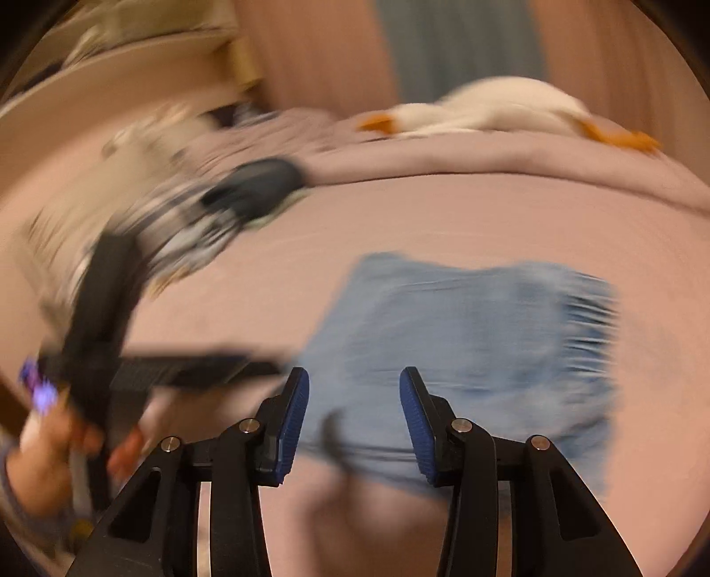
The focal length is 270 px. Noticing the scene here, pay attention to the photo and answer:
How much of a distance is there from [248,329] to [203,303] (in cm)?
13.9

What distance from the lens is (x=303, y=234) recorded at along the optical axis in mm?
461

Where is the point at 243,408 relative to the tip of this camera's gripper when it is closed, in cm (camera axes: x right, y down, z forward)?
(-9.4, 5.6, 8.1)

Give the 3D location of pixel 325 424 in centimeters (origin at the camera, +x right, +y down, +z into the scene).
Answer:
(-1.9, 9.5, 19.3)

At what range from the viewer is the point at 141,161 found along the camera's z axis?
2.232ft

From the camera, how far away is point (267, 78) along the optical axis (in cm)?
105.1

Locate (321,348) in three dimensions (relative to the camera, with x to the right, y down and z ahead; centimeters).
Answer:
(-2.7, 4.5, 25.3)

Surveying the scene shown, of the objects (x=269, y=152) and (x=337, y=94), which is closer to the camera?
(x=269, y=152)

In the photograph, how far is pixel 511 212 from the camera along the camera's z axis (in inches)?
13.53

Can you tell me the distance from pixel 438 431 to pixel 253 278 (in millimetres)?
373

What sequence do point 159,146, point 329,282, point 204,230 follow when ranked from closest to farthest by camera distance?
point 329,282
point 204,230
point 159,146

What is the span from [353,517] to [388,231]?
35.4 cm

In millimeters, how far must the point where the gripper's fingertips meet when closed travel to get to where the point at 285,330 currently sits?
175

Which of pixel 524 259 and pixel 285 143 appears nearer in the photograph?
pixel 524 259

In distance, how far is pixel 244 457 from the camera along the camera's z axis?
63 millimetres

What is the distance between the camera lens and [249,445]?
0.069m

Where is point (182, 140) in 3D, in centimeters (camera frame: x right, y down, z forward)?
(-65.5, -62.1, 78.0)

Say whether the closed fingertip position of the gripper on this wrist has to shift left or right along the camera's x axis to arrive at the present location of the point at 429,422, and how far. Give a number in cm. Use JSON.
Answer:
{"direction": "right", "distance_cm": 2.4}

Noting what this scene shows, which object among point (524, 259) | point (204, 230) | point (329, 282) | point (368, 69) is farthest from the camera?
point (368, 69)

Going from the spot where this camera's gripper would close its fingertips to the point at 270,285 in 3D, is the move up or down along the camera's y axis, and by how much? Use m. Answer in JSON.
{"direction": "up", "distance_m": 0.058}

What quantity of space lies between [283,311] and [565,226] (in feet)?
1.303

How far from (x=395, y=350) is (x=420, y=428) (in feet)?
0.463

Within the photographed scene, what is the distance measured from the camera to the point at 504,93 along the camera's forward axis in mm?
475

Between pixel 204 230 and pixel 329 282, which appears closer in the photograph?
pixel 329 282

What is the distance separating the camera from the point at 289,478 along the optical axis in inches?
6.56

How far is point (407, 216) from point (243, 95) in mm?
1374

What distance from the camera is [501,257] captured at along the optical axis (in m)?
0.280
